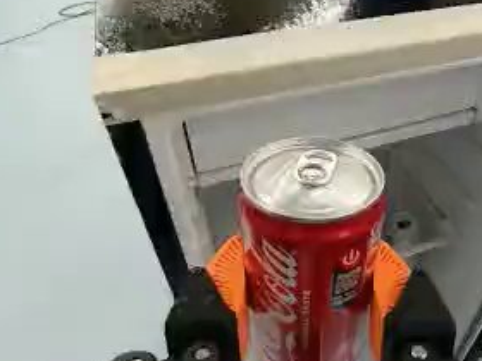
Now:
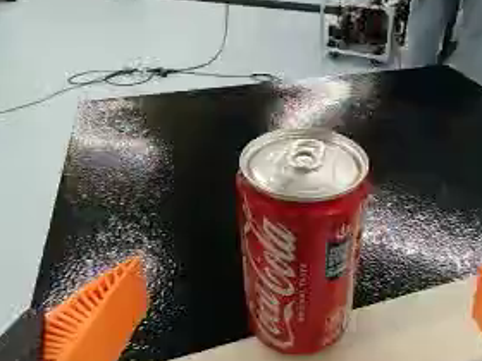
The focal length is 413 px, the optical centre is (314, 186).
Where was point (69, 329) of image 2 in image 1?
moved
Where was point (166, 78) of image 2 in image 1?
hidden
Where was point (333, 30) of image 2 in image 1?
out of view
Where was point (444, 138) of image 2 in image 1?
out of view
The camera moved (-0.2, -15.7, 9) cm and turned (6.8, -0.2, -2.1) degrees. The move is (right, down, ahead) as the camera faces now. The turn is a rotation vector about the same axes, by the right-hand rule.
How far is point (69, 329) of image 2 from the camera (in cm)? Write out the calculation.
Match in image 1: it moved, so can't triangulate
Depth ≈ 13.3 cm
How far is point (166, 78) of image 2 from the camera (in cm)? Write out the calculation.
Match in image 1: hidden, so can't triangulate
Depth ≈ 251.8 cm
